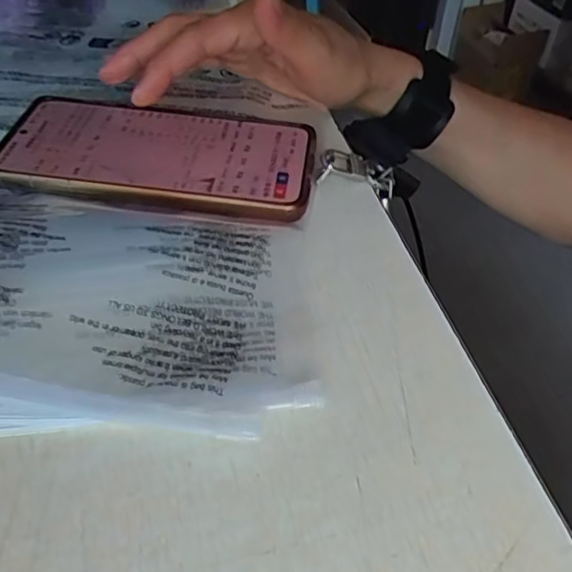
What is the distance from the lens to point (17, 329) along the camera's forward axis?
218 mm

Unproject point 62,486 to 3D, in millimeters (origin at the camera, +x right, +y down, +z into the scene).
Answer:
(-75, 67, 192)

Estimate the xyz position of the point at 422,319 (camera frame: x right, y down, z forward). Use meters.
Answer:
(0.059, 0.014, 0.252)

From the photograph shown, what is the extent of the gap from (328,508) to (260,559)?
2.7 centimetres

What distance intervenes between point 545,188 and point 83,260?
0.990 ft

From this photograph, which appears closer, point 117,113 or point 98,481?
point 98,481

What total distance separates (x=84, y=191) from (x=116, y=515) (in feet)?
0.53

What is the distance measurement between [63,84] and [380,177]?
0.708ft

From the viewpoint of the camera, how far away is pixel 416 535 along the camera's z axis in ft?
0.60

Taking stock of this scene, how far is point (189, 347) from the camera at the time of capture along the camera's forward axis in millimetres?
226

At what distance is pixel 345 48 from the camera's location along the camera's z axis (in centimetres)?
32.0

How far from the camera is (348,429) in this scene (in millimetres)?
211

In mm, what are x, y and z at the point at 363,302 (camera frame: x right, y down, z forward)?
(34, 7, 256)

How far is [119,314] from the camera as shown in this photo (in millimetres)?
227

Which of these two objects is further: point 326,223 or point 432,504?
point 326,223

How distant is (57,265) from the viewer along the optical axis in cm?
24.2

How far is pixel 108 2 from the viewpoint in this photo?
0.47m

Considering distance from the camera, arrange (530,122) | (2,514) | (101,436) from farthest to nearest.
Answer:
(530,122)
(101,436)
(2,514)

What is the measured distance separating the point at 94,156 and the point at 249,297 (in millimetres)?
123

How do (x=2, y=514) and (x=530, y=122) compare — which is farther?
(x=530, y=122)

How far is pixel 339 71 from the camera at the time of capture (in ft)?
1.03

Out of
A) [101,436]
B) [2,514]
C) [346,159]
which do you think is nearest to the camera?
[2,514]

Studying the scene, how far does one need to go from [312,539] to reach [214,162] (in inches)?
7.56
